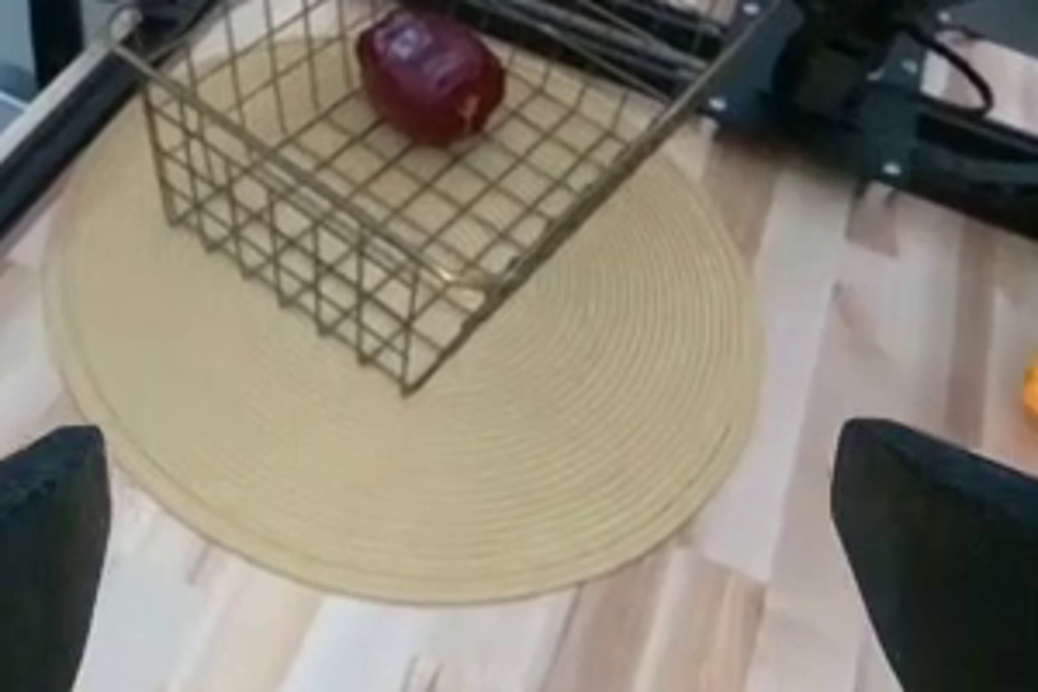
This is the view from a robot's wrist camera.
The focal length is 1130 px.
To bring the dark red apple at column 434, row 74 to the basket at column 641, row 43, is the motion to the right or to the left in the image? right
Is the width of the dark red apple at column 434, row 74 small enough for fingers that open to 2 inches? no
